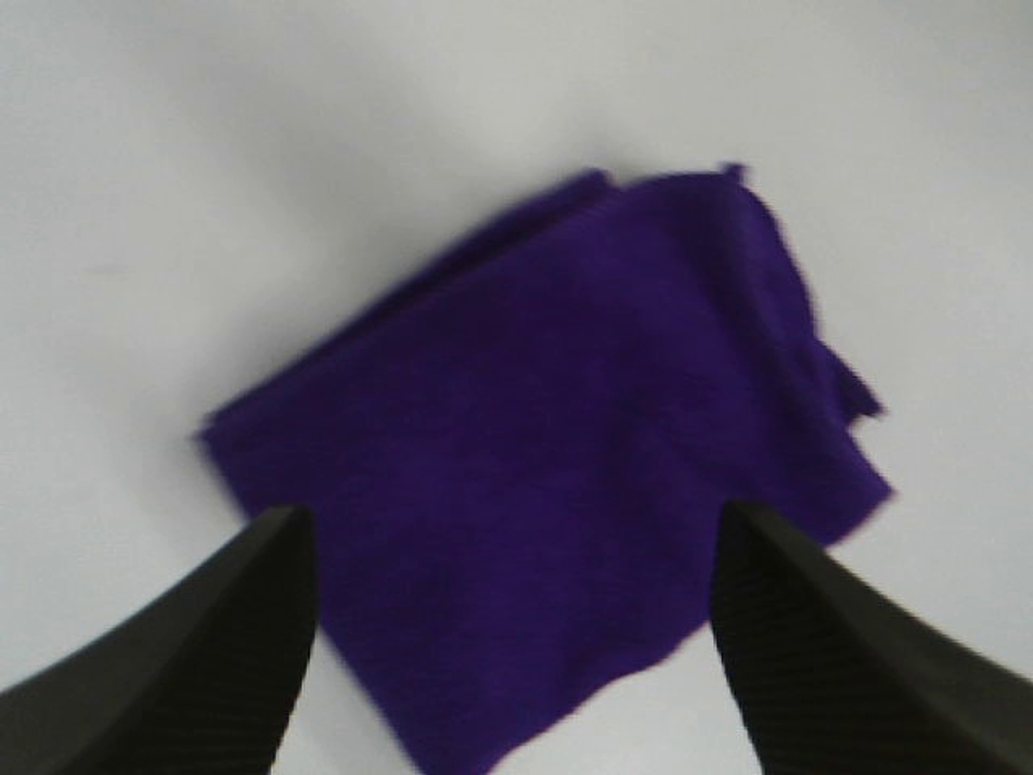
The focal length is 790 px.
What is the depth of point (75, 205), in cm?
21.5
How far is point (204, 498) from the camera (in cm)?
22.2
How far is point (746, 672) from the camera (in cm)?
10.8
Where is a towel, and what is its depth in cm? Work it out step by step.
Location: (547, 485)
Edge pixels: (439, 259), (688, 636)
Size in the image = sqrt((688 - 439)^2 + (636 - 259)^2) = 452 px
Real size: about 13.8 cm
Depth = focal length * real size / size in the image = 790 * 13.8 / 452 = 24.1 cm
